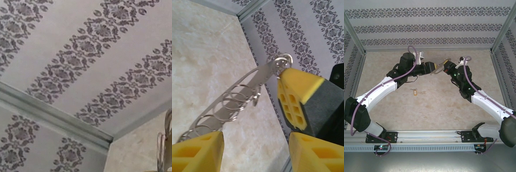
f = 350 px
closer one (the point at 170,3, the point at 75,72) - The point at 170,3
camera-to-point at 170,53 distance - 63.7 centimetres
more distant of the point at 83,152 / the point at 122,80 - The point at 83,152
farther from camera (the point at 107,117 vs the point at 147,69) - The point at 107,117
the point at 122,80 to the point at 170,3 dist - 24.0 centimetres
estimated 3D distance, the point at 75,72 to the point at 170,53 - 22.4 centimetres
